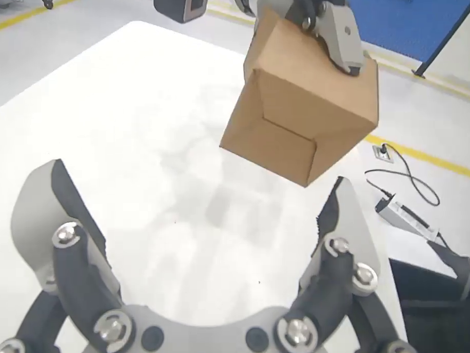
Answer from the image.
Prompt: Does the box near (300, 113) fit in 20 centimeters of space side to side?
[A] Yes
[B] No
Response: A

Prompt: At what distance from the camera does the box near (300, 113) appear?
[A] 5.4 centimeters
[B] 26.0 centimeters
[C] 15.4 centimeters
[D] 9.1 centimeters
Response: C

